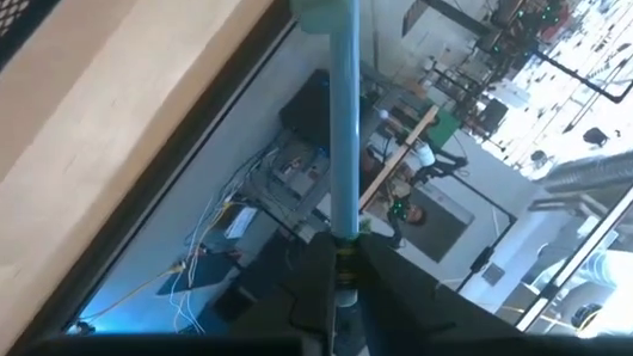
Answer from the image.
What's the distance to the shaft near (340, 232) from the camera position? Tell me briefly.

The shaft near (340, 232) sits 0.3 ft from the camera.

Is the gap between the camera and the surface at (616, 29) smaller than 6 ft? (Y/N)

N.

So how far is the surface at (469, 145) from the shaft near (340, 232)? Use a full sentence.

The distance from the surface at (469, 145) to the shaft near (340, 232) is 11.4 ft.

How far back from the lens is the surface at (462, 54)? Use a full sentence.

The camera is separated from the surface at (462, 54) by 10.8 ft.

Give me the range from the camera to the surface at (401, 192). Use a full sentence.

From the look of it, the surface at (401, 192) is 10.2 ft from the camera.

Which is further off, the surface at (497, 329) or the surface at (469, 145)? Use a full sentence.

Of the surface at (497, 329) and the surface at (469, 145), the more remote from the camera is the surface at (469, 145).

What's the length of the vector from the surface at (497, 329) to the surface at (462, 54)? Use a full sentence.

The estimated distance from the surface at (462, 54) to the surface at (497, 329) is 11.8 ft.

